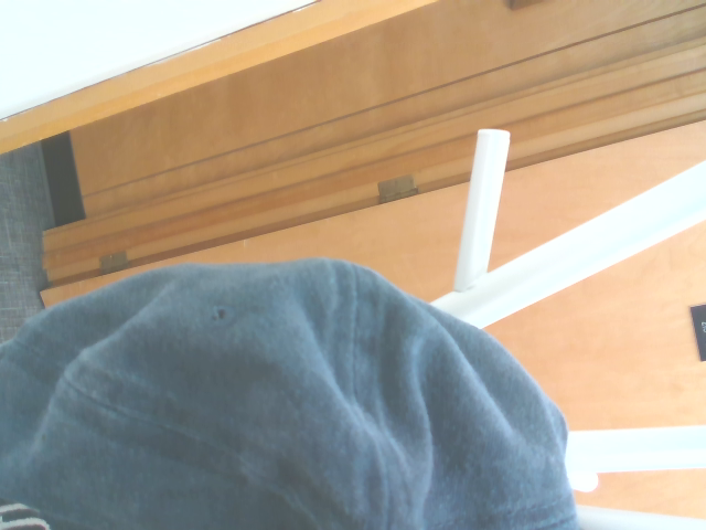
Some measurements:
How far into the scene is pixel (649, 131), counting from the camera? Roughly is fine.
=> ~4 feet
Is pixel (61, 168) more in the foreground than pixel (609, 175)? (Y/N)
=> N
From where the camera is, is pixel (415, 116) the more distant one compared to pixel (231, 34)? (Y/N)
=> Y
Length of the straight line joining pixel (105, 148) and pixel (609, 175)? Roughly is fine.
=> ~4 feet
